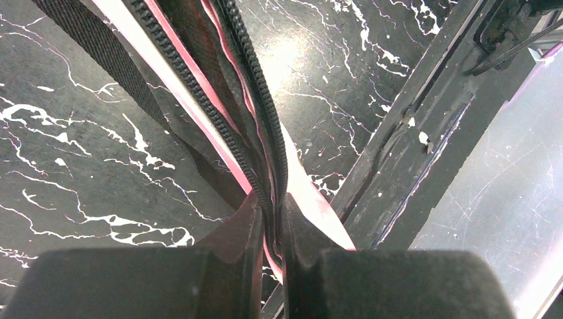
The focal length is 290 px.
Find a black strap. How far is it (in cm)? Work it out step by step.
Pixel: (73, 16)
Endpoints: (101, 66), (122, 45)
Apparent size = √((122 − 101)² + (66 − 45)²) = 30 px
Physical size ≈ 2.4 cm
Distance = focal length × physical size / apparent size = 290 × 2.4 / 30 = 23.2 cm
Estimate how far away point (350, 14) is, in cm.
28.9
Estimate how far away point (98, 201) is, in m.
0.257
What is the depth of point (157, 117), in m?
0.256
